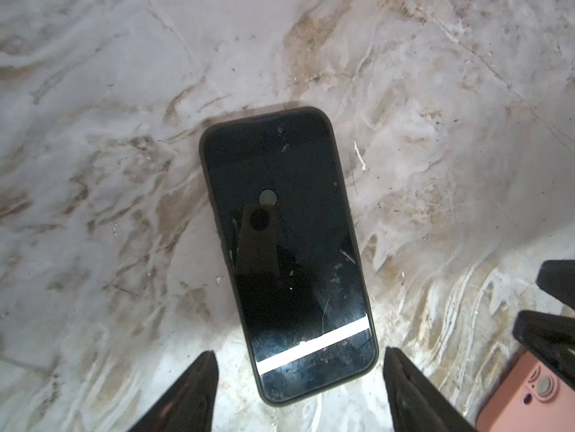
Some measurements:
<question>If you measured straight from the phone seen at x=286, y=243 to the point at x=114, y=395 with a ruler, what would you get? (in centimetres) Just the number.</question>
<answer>11.9</answer>
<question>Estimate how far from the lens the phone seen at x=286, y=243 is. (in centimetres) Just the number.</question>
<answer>13.8</answer>
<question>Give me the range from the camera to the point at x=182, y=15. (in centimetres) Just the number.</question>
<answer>14.4</answer>
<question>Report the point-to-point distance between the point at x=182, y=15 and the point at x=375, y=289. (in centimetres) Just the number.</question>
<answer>18.7</answer>
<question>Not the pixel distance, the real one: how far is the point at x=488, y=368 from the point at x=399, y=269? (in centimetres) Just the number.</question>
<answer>9.6</answer>
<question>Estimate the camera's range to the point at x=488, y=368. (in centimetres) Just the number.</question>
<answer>15.8</answer>
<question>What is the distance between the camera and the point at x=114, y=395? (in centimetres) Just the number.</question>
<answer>13.2</answer>
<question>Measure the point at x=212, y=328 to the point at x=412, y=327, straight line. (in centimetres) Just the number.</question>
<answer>12.7</answer>
